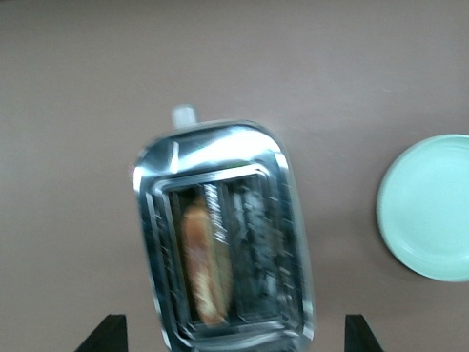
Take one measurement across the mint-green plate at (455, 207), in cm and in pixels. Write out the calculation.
Real span ≈ 20.0 cm
Edge pixels: (454, 134), (454, 280)
Span in pixels = 280 - 134 = 146 px
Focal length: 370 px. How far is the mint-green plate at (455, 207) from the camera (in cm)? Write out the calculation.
Depth = focal length * real span / span in pixels = 370 * 20.0 / 146 = 50.7 cm
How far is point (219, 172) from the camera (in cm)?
34.7
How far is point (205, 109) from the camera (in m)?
0.527
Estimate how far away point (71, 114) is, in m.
0.538
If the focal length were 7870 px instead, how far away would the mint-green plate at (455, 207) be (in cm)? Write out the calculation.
Depth = focal length * real span / span in pixels = 7870 * 20.0 / 146 = 1078.1 cm
